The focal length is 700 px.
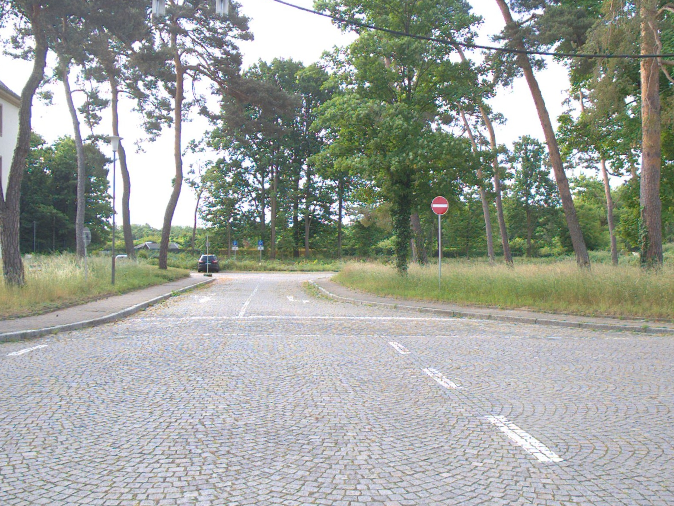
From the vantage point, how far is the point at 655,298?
58.1ft

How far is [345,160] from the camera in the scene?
26.1 metres

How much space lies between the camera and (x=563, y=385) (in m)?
8.38

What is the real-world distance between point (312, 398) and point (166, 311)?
42.3ft

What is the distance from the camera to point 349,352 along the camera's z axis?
36.6 ft

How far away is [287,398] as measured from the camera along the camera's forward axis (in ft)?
24.5

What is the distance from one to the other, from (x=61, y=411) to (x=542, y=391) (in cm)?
512

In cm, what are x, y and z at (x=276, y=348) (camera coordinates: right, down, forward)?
(-98, 148, 1133)

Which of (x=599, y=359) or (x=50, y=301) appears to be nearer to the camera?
(x=599, y=359)

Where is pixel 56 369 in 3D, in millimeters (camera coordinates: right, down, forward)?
(-3650, 1447, 9143)

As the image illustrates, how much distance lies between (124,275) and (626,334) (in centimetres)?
2091

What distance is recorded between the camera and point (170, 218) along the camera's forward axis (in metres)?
43.2

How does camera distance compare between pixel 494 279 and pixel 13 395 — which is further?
pixel 494 279

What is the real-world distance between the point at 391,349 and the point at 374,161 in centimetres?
1575

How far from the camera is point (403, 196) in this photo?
92.6 ft

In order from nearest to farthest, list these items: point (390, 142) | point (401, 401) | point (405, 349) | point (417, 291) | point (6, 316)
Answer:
point (401, 401) → point (405, 349) → point (6, 316) → point (417, 291) → point (390, 142)

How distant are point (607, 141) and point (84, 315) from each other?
77.2ft

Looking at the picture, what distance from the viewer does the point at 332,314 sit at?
18.5 m

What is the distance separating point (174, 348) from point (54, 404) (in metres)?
4.05

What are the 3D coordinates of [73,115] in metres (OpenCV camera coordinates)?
(-12.56, -6.23, 33.44)

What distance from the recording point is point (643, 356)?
1094cm

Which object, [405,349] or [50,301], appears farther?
[50,301]

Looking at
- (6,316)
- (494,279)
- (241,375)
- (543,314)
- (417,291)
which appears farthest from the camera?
(417,291)
